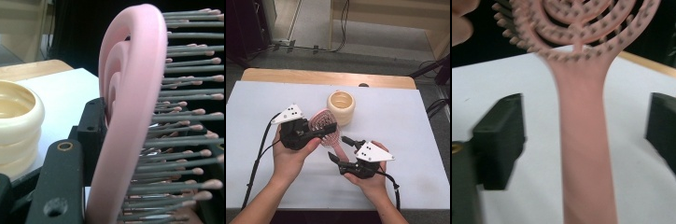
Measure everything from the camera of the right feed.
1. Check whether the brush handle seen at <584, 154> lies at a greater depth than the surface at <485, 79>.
Nope
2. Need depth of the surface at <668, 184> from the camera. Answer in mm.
About 201 millimetres
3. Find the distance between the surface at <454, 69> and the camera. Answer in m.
About 0.441 metres
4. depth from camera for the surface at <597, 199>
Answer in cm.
About 8.9 centimetres
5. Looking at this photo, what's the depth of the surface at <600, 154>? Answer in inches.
About 3.5 inches
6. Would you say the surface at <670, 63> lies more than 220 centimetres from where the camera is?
Nope
